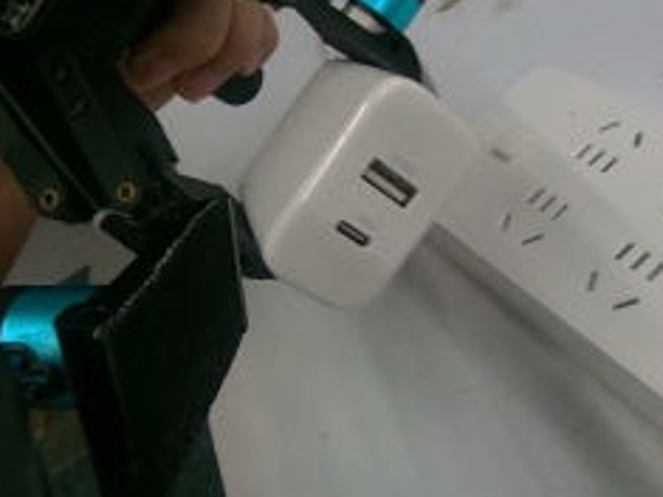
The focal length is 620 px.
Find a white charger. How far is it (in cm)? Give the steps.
Pixel: (365, 159)
Edges: (285, 277), (415, 82)
Span in the image = sqrt((415 - 285)^2 + (277 - 82)^2) = 234 px
True span ≈ 4.6 cm
Depth = focal length * true span / span in the image = 620 * 4.6 / 234 = 12.2 cm
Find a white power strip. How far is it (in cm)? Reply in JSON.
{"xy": [571, 216], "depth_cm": 21.2}
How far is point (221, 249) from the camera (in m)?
0.103
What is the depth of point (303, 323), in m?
0.275
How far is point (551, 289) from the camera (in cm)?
19.8
